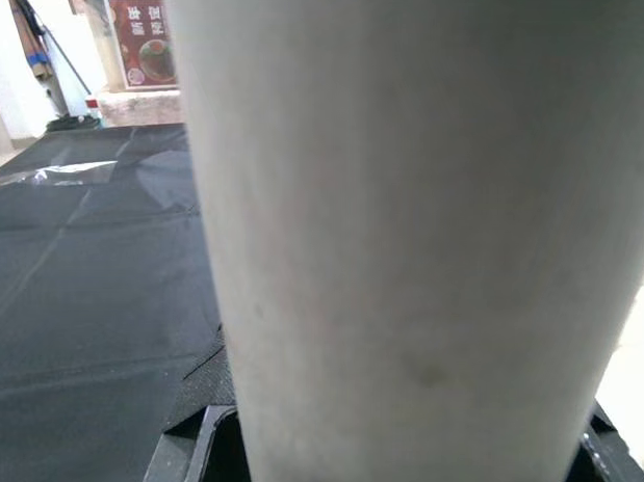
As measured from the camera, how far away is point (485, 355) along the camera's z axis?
0.161 ft

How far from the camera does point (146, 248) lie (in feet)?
1.216

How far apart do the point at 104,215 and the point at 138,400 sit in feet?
0.819

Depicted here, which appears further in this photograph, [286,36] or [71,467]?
[71,467]

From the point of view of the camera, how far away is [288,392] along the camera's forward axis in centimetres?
5.5

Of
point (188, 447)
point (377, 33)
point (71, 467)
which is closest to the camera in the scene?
point (377, 33)

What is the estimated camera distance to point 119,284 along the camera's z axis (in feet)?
1.080

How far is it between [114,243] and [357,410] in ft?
1.241

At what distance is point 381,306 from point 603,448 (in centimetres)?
4.5

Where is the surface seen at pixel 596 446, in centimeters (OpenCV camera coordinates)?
(4.1, 3.1, 6.2)

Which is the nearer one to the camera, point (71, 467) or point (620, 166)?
point (620, 166)

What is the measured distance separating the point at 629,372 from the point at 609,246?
0.229 metres

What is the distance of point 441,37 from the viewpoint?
35 millimetres

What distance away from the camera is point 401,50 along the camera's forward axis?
36mm

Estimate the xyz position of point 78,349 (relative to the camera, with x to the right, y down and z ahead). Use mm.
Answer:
(-158, 71, 273)

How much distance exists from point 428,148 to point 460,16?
11mm

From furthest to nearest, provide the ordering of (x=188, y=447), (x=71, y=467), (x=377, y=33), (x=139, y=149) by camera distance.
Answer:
1. (x=139, y=149)
2. (x=71, y=467)
3. (x=188, y=447)
4. (x=377, y=33)

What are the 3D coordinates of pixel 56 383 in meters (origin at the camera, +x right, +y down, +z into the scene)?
(-0.158, 0.085, 0.250)

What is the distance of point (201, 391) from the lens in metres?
0.068

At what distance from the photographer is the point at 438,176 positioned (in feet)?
0.130

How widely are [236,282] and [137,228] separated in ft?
1.272

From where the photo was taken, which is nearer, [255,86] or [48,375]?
[255,86]

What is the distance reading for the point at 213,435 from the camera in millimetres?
63
